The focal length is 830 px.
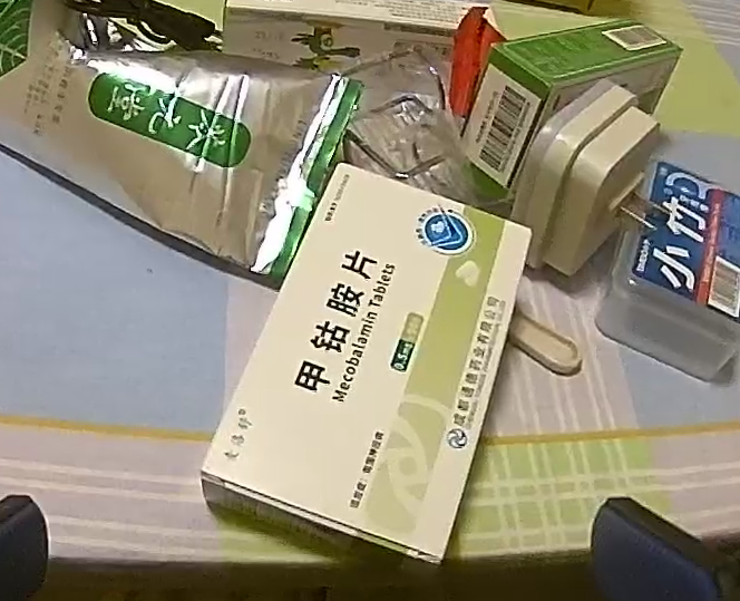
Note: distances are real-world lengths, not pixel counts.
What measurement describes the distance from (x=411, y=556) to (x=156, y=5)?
260 millimetres

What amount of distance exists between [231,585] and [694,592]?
6.88 inches

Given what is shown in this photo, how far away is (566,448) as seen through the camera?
280 mm

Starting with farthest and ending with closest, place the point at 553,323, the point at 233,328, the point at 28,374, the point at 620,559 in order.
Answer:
the point at 553,323 → the point at 233,328 → the point at 28,374 → the point at 620,559

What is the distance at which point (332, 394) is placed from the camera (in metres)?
0.244

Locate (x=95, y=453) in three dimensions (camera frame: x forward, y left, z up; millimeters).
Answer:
(249, 86, -48)

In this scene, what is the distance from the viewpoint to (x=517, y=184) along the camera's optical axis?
0.303 meters

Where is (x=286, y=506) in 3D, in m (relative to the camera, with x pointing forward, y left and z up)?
(0.224, 0.023, -0.057)

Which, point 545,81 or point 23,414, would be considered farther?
point 545,81

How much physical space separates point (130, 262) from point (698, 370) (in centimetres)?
22.0

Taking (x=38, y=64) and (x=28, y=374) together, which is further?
(x=38, y=64)

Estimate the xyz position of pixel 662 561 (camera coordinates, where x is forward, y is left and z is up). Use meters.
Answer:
(0.108, -0.042, -0.036)

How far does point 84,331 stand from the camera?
276 millimetres

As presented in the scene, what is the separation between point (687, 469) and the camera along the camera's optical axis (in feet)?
0.925

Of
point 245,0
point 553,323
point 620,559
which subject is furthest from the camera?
point 245,0

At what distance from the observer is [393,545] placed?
0.731 ft

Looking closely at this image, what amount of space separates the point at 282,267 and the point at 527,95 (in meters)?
0.110

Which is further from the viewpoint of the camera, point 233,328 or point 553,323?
point 553,323

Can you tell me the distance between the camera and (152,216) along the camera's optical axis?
0.297 metres

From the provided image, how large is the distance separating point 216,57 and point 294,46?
0.065 m

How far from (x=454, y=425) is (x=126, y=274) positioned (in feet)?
0.433

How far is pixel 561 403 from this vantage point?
0.957ft

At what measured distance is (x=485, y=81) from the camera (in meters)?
0.308
